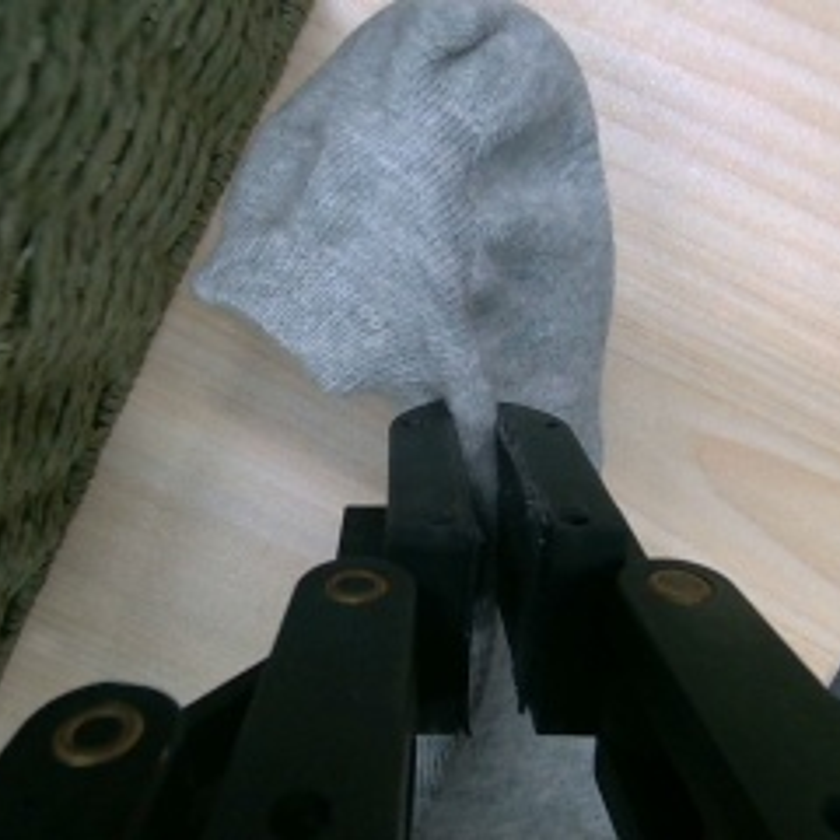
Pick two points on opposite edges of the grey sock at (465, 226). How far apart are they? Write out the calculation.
True size: about 6.3 cm
Edge pixels: (290, 101), (606, 327)
Size in pixels = sqrt((606 - 290)^2 + (327 - 101)^2) = 388 px
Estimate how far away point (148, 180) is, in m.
0.13
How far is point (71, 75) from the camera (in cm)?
9.7
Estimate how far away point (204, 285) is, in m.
0.11
